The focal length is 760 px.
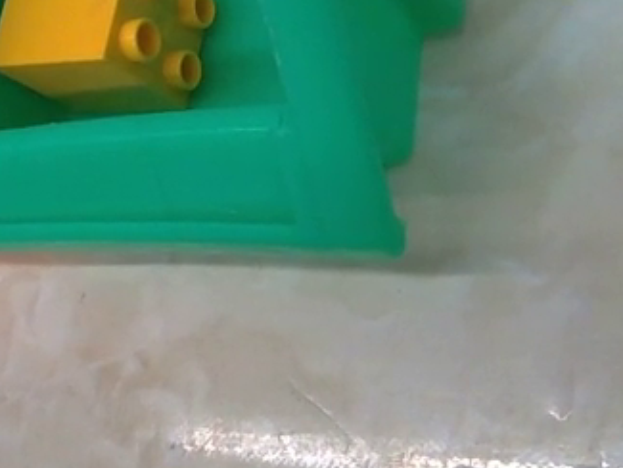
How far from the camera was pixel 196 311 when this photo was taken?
17.5cm

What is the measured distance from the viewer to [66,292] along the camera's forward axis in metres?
0.20

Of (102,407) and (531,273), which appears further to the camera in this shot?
(102,407)

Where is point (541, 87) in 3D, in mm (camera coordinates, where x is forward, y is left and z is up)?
(148, -43, 28)

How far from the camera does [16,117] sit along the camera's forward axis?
186mm

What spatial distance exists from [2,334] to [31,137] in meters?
0.08

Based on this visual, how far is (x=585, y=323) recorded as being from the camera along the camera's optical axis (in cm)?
13.4

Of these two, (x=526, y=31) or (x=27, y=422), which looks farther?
(x=27, y=422)

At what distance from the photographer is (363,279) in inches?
6.15

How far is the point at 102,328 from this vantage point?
7.38 inches

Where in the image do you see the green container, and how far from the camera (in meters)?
[200,188], 0.134 meters

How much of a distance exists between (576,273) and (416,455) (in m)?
0.04

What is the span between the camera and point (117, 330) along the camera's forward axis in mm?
185

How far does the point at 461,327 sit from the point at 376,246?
0.098 ft

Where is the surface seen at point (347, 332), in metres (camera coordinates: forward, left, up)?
(0.155, -0.007, -0.020)

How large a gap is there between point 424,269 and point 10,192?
0.09 metres

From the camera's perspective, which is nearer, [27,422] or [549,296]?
[549,296]

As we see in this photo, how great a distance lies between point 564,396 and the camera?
5.23 inches
